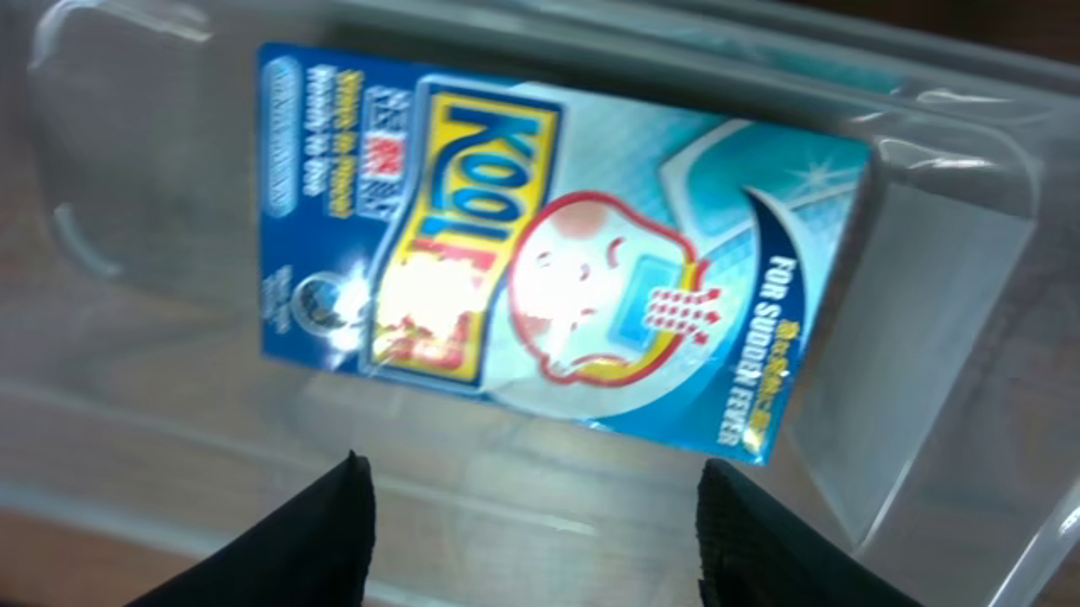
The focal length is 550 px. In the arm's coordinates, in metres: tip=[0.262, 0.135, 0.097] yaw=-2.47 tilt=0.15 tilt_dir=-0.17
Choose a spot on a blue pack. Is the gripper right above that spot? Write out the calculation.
Blue pack: pixel (549, 247)
Spot straight below the gripper: (567, 304)
Gap right in the image ≈ -0.005 m
Gap up in the image ≈ 0.028 m
Image right, in the arm's axes = (cos(yaw), sin(yaw)) = (cos(-2.47), sin(-2.47)) = (-0.783, -0.622)
Image up, in the arm's axes = (-sin(yaw), cos(yaw)) = (0.622, -0.783)
Move = gap right × image right + gap up × image up = -0.005 × (-0.783, -0.622) + 0.028 × (0.622, -0.783) = (0.021, -0.019) m
Target = tip + move = (0.262, 0.135) + (0.021, -0.019) = (0.283, 0.116) m
Length of the move = √(0.021² + (-0.019)²) = 0.028 m
Lined up (within 0.02 m)? 0.028 ≥ 0.02, so no
